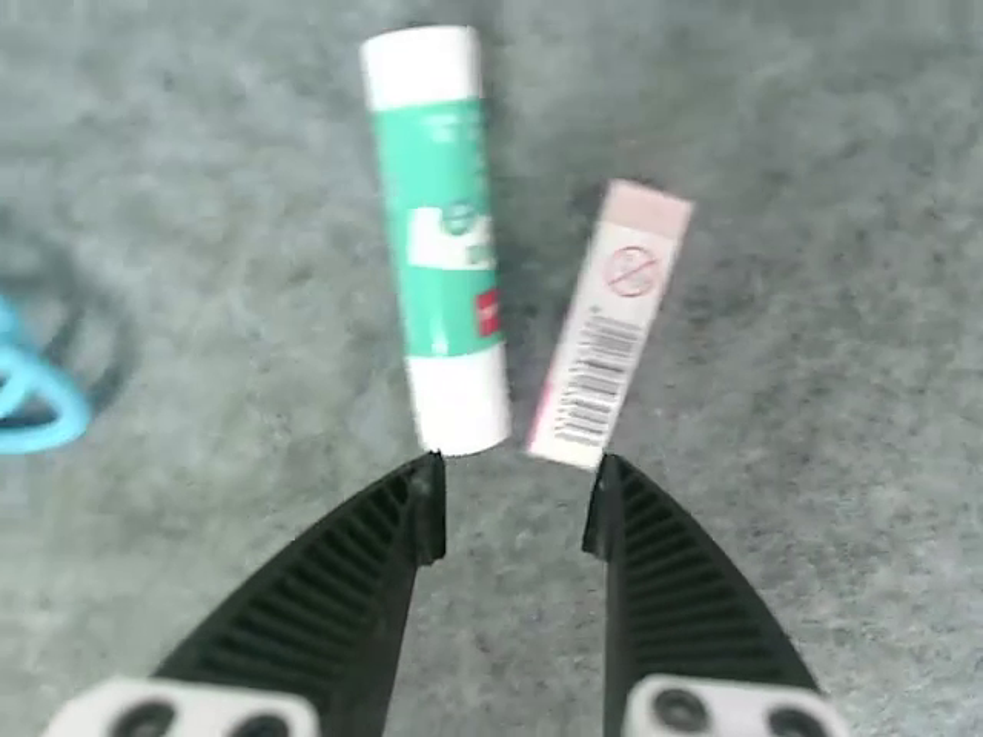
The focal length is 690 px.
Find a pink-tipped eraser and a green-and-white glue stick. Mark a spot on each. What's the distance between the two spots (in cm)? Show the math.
Pink-tipped eraser: pixel (607, 330), depth ≈ 14.7 cm
Green-and-white glue stick: pixel (441, 247), depth ≈ 13.5 cm
Offset in the image plane ≈ 3.8 cm
Depth offset = 14.7 − 13.5 = 1.2 cm
Straight-line distance = √(offset in the image plane² + depth offset²) = √(3.8² + 1.2²) = 4.0 cm
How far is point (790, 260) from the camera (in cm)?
15.2
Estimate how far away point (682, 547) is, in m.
0.105
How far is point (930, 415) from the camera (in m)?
0.164
